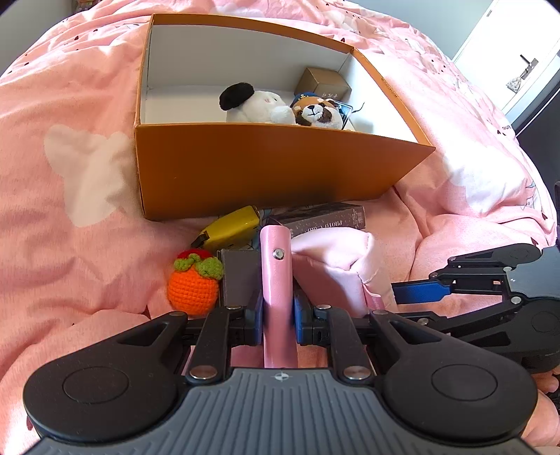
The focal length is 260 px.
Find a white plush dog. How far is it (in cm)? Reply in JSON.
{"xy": [244, 105], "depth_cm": 23.3}
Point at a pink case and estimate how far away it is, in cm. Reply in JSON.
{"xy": [280, 349], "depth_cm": 12.3}
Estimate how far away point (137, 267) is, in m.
0.17
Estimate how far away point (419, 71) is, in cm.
36.6
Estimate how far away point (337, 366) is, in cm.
6.2
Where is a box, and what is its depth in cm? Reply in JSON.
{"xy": [201, 165], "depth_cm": 17.1}
